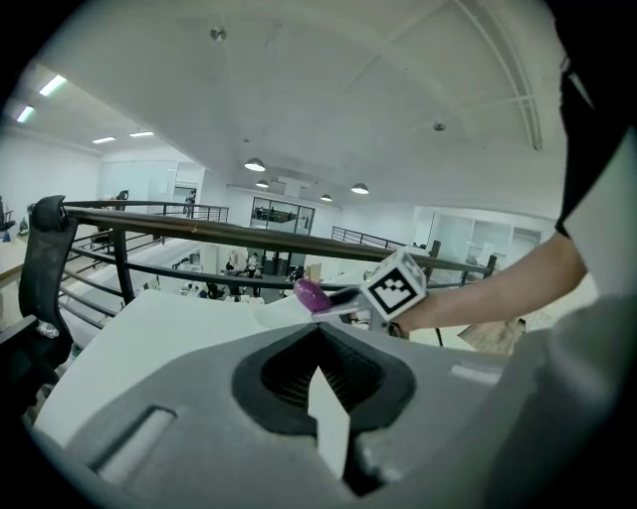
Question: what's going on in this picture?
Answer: a fisheye view from a gripper over a white table by a railing, with a person's arm reaching in near a purple object and a cube with a black and white marker, and a bright open office behind.

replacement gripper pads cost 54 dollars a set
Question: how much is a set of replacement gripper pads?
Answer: a set costs 54 dollars.

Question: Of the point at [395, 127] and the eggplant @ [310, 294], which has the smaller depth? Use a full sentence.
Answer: Of the eggplant @ [310, 294] and the point at [395, 127], the one nearer the lens is the eggplant @ [310, 294].

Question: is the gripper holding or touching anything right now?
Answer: it doesn't look like it's gripping anything, the purple object is just out in front of it.

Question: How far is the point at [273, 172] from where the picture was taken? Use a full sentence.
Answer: The point at [273, 172] appears at a camera distance of 5.9 metres.

